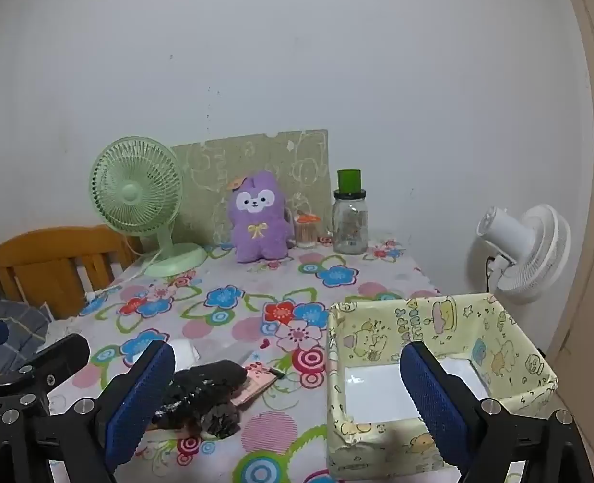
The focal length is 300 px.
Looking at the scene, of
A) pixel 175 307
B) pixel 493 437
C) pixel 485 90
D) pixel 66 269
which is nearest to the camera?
pixel 493 437

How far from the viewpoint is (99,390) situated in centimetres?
30.3

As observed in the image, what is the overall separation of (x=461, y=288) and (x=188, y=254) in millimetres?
849

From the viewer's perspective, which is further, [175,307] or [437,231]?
[437,231]

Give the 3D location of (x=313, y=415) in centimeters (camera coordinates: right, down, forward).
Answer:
(1.9, 18.5, 27.7)

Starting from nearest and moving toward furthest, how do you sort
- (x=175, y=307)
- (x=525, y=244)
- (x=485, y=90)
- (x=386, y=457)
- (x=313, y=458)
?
1. (x=386, y=457)
2. (x=313, y=458)
3. (x=175, y=307)
4. (x=525, y=244)
5. (x=485, y=90)

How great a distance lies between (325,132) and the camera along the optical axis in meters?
0.722

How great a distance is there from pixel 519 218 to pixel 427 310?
2.333ft

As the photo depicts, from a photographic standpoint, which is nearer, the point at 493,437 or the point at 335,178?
the point at 493,437

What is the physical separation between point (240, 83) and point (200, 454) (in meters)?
0.764

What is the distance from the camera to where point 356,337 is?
12.14 inches

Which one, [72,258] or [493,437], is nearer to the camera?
[493,437]

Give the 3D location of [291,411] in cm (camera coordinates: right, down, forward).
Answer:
(-0.4, 18.4, 28.5)

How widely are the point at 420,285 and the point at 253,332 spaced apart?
31.6 centimetres

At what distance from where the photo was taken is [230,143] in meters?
0.727

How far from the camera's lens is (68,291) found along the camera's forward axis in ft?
2.692

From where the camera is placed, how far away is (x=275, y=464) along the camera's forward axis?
0.221 meters

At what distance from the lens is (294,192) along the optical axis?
774 mm

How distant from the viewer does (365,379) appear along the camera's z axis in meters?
0.308

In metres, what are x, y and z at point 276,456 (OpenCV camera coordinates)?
(-0.018, 0.206, 0.230)

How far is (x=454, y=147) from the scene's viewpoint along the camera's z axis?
72.5 centimetres

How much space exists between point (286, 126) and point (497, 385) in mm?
696

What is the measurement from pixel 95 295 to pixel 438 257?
94.3cm
